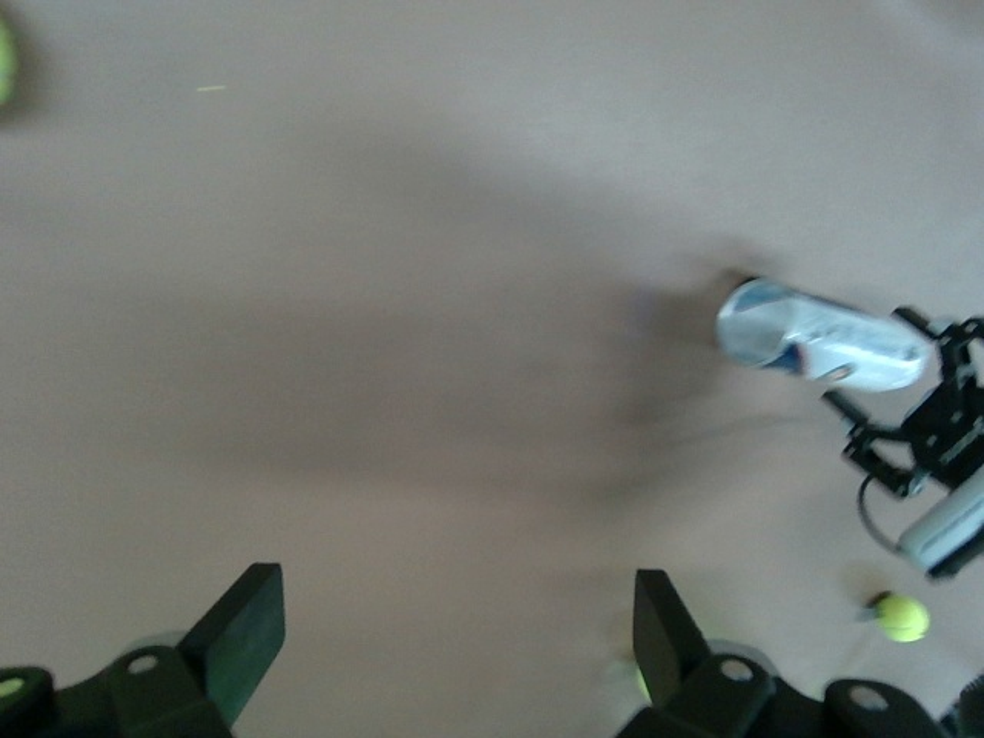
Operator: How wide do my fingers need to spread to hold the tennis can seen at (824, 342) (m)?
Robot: Looks like 0.066 m.
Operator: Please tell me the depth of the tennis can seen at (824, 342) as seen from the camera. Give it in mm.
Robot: The tennis can seen at (824, 342) sits about 481 mm away.
